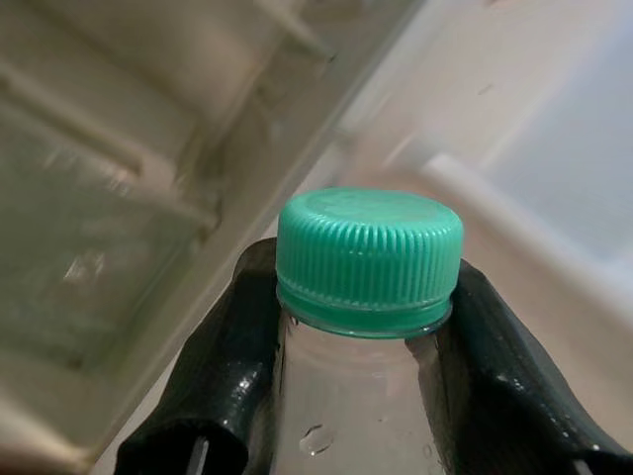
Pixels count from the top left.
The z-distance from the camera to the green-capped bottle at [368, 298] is 6.1 centimeters.
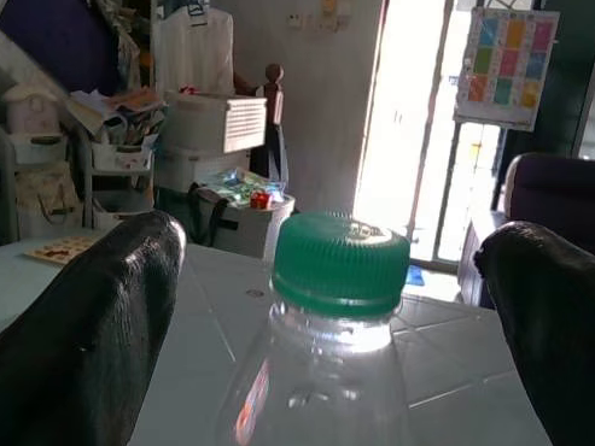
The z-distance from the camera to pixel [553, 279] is 7.8 centimeters.
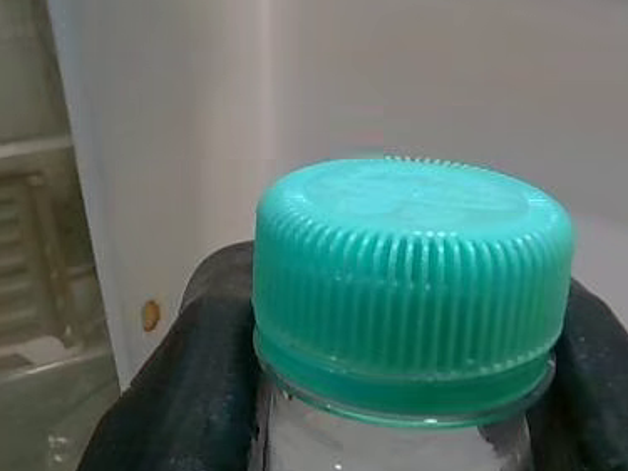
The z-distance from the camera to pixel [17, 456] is 55.6 centimeters.
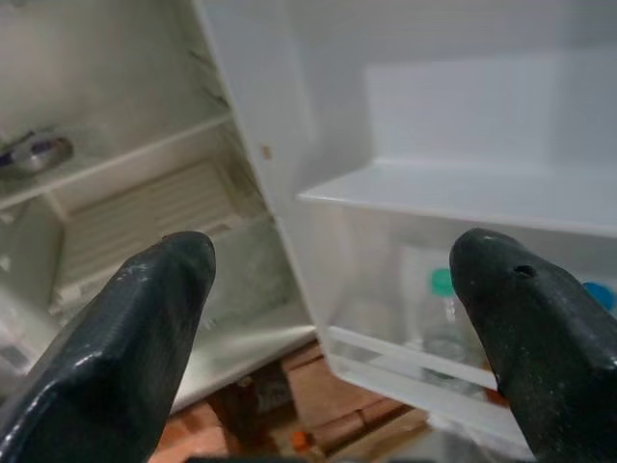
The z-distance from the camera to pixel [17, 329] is 50.4 centimeters.
